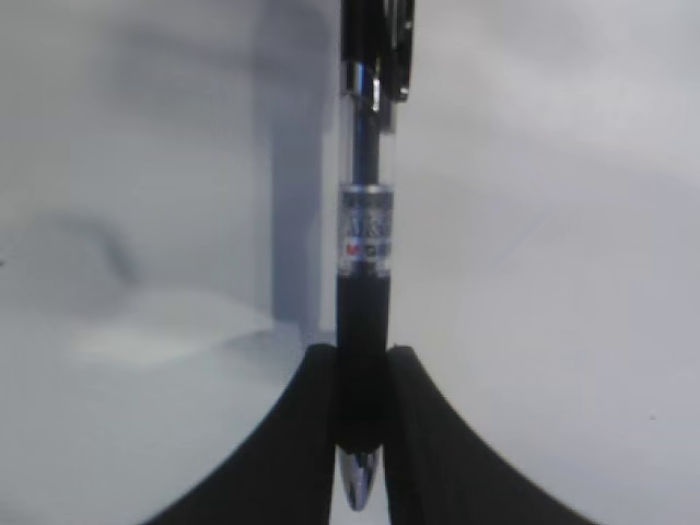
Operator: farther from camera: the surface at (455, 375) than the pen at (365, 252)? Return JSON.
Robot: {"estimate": true}
